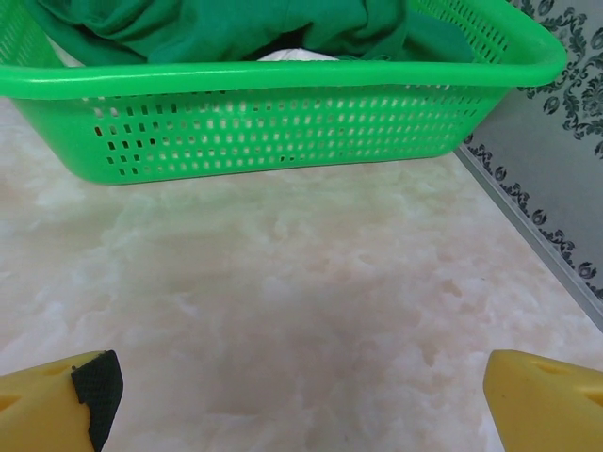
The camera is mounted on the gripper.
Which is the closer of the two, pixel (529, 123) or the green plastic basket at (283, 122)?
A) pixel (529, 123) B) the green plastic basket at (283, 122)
B
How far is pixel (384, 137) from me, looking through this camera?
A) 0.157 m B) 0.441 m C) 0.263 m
C
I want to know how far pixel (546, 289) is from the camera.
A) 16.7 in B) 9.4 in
B
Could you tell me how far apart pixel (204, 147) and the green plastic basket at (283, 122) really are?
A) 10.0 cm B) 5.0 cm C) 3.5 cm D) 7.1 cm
B
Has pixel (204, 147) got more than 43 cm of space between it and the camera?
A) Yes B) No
B
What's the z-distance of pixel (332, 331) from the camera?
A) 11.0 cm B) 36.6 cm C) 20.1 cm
C
